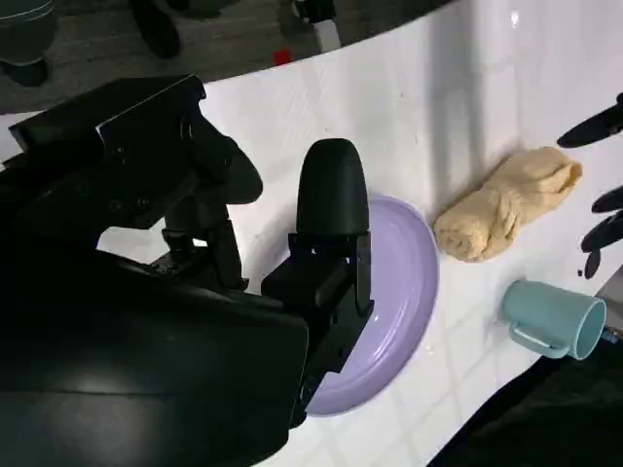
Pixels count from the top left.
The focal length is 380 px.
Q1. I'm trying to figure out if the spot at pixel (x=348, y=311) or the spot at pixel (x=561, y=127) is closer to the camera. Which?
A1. spot at pixel (x=348, y=311)

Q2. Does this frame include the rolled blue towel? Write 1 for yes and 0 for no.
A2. 0

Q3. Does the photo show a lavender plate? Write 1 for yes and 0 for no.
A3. 1

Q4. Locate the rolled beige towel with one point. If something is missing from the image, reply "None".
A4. (x=506, y=203)

